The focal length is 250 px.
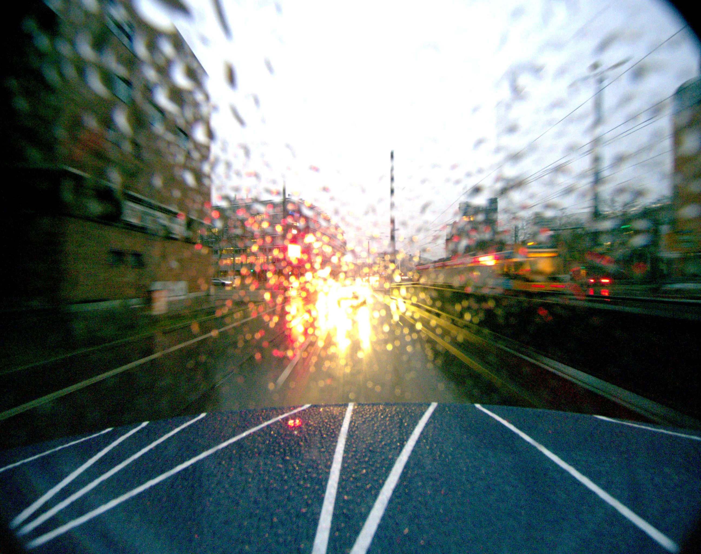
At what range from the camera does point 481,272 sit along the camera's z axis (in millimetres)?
18049

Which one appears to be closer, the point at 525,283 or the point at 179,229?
the point at 525,283

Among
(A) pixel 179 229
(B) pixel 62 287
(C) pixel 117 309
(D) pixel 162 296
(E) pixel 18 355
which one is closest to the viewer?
(E) pixel 18 355

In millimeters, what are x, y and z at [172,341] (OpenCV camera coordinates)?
(-5225, 1800, 7167)

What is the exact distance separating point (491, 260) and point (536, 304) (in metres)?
4.35

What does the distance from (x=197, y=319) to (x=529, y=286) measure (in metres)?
16.6

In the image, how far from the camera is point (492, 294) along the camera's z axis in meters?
16.6

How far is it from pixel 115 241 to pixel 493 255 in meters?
22.5

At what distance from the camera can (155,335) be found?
7701 millimetres

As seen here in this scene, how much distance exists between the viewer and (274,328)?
28.4ft

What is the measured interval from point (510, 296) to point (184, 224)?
77.2 ft

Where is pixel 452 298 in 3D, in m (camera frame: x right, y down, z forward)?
(2.52, 0.46, 6.16)

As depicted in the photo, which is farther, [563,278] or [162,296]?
[563,278]

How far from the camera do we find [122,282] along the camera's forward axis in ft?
44.9

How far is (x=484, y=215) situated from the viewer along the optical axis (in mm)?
69004

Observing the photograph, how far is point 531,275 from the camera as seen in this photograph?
15.2 m

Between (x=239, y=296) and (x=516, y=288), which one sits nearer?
(x=516, y=288)

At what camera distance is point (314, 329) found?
8083mm

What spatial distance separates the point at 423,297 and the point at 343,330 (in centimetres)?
310

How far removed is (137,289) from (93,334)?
9593 mm

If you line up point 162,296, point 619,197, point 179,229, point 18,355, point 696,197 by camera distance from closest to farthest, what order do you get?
point 18,355, point 162,296, point 179,229, point 696,197, point 619,197

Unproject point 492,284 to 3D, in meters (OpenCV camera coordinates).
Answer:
(9.42, 0.31, 16.55)

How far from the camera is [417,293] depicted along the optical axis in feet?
31.9
